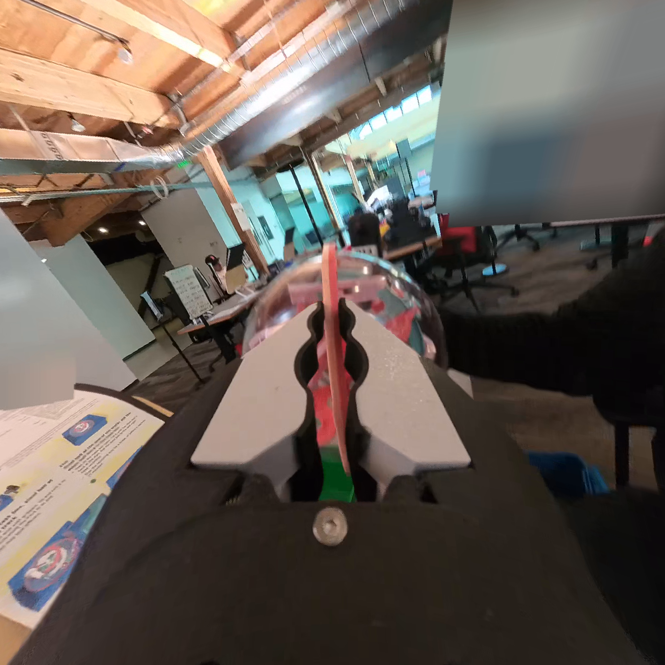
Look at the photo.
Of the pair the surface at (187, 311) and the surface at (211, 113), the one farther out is the surface at (211, 113).
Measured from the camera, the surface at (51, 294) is 384 centimeters away.
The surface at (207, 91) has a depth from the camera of 383 centimeters.
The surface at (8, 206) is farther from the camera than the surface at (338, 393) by 467 centimeters.
